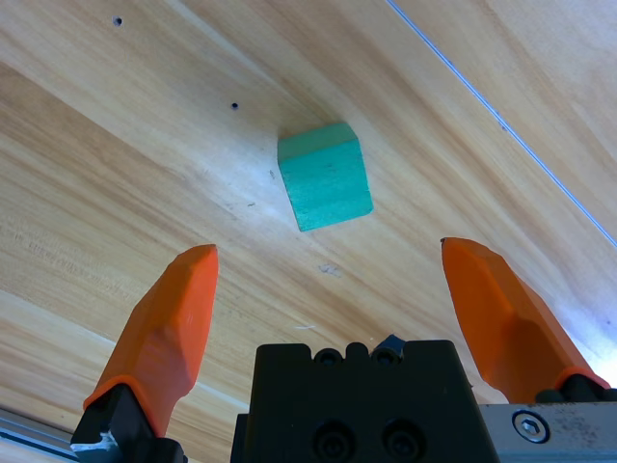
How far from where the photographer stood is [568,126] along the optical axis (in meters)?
0.223

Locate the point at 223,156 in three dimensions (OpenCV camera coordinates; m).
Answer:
(-0.049, -0.045, 0.218)

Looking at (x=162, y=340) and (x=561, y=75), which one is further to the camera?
(x=561, y=75)

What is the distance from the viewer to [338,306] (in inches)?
10.85

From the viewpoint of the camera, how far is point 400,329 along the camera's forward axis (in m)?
0.290

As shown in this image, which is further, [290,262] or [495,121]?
[290,262]

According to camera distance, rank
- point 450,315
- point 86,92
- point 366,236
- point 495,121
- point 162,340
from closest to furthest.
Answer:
point 162,340
point 86,92
point 495,121
point 366,236
point 450,315

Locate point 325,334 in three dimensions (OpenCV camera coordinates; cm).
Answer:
(1.3, 7.6, 28.7)

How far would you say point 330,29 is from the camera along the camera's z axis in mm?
191

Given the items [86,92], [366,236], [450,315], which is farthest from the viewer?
[450,315]

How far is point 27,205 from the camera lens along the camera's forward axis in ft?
0.735

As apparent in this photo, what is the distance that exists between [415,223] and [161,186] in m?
0.160

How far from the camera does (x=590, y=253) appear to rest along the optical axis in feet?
0.879

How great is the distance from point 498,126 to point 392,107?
6.5cm

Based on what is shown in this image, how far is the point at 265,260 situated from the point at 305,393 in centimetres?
19.1

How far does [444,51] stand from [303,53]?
0.246 ft

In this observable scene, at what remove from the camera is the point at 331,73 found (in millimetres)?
201

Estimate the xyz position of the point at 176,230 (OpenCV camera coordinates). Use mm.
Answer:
(-82, -3, 238)

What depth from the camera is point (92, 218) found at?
0.231 m

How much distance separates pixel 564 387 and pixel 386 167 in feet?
0.532

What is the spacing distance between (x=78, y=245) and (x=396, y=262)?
0.683 feet

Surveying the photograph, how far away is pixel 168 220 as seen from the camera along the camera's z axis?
0.235 metres

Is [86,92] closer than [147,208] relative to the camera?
Yes
